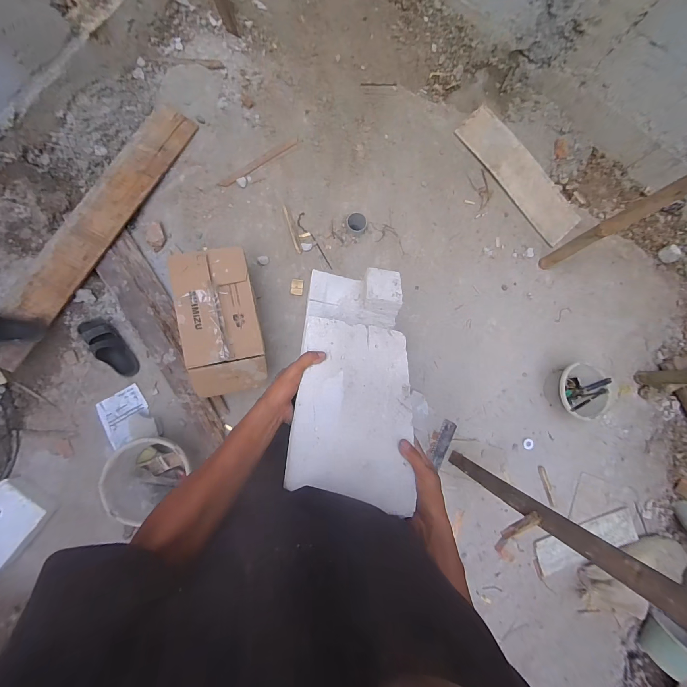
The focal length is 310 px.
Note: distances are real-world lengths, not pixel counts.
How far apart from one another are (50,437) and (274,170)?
143.9cm

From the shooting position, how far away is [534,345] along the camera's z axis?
153.3cm

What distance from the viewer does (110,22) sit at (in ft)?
4.252

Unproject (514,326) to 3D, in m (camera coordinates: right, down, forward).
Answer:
(0.828, -0.084, 1.524)

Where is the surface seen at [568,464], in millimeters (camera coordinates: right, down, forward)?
(1085, 580, 1515)

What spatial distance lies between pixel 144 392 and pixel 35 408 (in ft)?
1.292

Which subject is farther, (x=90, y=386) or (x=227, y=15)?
(x=227, y=15)

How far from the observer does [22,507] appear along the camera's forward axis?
116.2 centimetres

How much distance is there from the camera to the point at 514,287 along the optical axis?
1550 mm

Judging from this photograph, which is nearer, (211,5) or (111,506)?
(111,506)

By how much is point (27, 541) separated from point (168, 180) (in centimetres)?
150.3

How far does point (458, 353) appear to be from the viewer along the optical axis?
1.477 metres

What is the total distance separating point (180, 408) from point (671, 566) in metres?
2.400

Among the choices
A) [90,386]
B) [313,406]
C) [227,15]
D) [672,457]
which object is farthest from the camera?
[672,457]

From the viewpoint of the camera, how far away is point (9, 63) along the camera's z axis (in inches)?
44.02

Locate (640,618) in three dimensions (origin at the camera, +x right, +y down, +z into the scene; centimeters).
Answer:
(138.6, 128.6, 147.0)

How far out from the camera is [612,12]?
128.5cm

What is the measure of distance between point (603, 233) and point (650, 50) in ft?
2.758

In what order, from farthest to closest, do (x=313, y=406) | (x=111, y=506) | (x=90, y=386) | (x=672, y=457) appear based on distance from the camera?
(x=672, y=457), (x=90, y=386), (x=111, y=506), (x=313, y=406)

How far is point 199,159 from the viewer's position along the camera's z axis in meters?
1.401

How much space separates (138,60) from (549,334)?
230.5cm

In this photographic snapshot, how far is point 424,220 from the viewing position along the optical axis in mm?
1527
